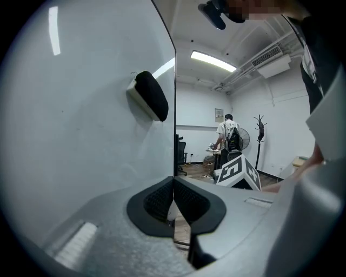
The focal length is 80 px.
**Question:** So how far away from us is pixel (x=244, y=104) in this picture, in inches? Round it.
**Answer:** 94 in

**Question:** In this picture, how far from the camera is pixel (x=213, y=117), in inches? Round it.
**Answer:** 115 in

**Question:** Would pixel (x=182, y=137) be more than 200 in from the camera in this shot?
**Answer:** No

**Question:** How do pixel (x=121, y=157) and pixel (x=169, y=128) compare, which is closer to the camera?
**Answer:** Pixel (x=121, y=157)

**Question:** Estimate the distance from the camera to pixel (x=165, y=88). In inches, please. Round it.
**Answer:** 11 in

**Question:** Check: pixel (x=135, y=133) nearer than 3 in to camera?
**Answer:** No

